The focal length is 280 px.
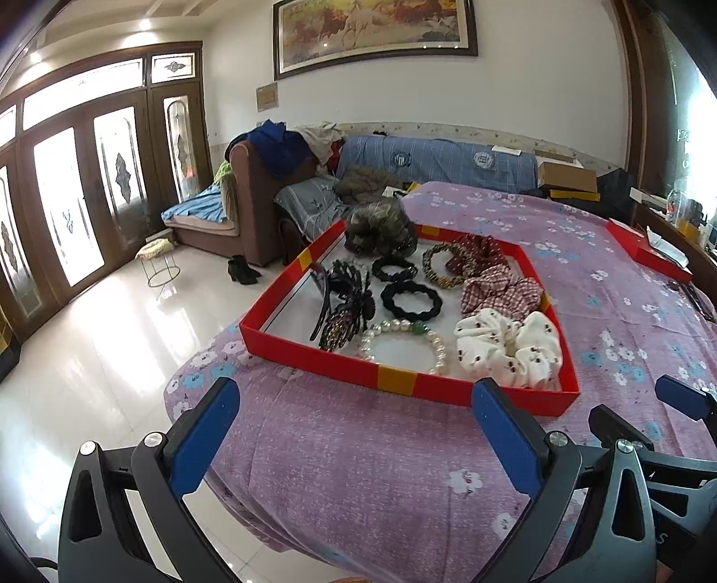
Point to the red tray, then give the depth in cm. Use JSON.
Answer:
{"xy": [313, 359], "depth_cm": 18.9}

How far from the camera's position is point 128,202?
219.4 centimetres

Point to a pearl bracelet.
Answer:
[405, 343]

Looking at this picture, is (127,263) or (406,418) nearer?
(406,418)

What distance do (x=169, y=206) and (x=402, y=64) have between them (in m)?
3.001

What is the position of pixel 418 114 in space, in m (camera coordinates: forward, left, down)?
(1.730, -0.476, -1.419)

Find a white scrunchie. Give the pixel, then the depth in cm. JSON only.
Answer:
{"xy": [511, 350], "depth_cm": 18.3}

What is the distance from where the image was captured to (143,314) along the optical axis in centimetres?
161.5

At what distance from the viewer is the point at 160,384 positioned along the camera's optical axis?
113.1 centimetres

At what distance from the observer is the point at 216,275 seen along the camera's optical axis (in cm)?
197.5

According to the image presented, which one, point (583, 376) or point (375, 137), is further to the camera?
point (375, 137)

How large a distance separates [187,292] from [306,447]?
82.46 inches

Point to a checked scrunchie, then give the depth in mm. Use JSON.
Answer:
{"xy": [497, 292], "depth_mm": 243}

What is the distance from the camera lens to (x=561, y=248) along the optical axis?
1.347 ft

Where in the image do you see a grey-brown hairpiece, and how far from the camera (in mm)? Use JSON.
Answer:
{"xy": [378, 229], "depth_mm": 308}

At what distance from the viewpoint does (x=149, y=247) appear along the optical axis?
5.891 feet

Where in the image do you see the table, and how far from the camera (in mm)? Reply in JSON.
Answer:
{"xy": [381, 471], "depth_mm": 137}

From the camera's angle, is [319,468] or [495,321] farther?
[495,321]

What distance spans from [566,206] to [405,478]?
84.2 cm

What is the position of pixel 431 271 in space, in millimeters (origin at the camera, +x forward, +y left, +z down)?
(296, -82, -31)

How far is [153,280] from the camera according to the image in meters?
1.993

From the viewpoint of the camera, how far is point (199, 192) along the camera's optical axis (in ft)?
9.946

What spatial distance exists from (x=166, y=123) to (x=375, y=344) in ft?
12.288
